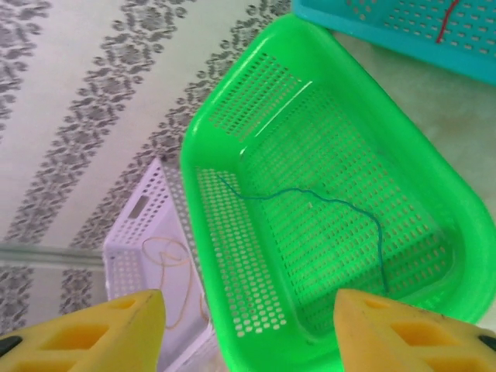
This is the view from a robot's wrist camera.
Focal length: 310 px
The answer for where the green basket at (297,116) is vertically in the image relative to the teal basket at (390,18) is down.
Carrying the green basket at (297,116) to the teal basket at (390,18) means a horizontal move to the right in the frame.
